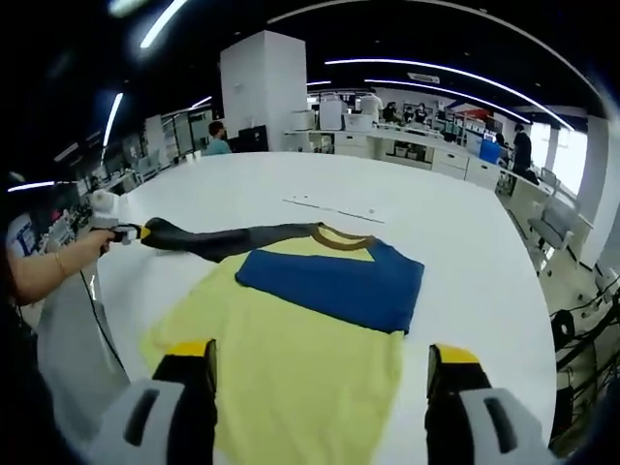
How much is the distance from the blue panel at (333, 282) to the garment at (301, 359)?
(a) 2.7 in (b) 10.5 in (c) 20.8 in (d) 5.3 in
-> d
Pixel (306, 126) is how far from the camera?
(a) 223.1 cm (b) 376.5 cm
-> a
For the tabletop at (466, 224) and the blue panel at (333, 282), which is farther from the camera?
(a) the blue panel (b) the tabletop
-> b
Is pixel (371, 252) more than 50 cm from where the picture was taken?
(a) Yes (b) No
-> b
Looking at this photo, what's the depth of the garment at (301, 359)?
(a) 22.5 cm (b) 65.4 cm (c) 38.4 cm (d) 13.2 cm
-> a
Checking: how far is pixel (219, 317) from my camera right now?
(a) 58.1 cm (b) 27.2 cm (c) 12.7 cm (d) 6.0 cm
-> b
